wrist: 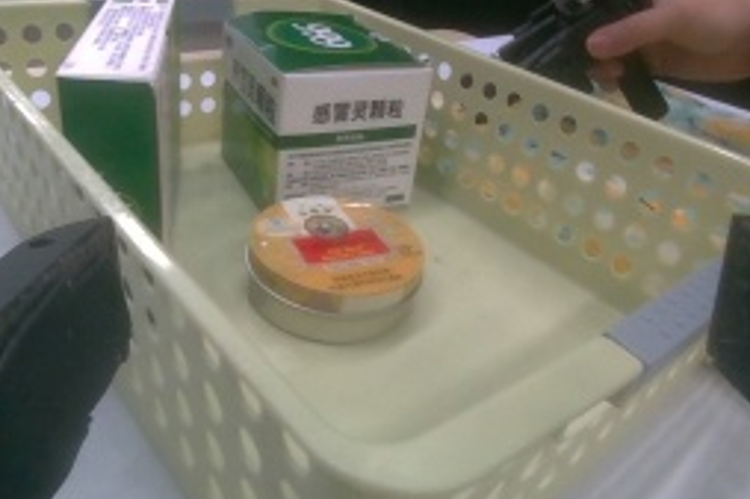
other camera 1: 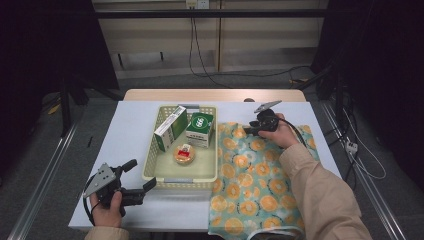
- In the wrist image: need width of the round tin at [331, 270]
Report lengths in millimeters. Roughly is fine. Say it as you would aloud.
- sixty-seven millimetres
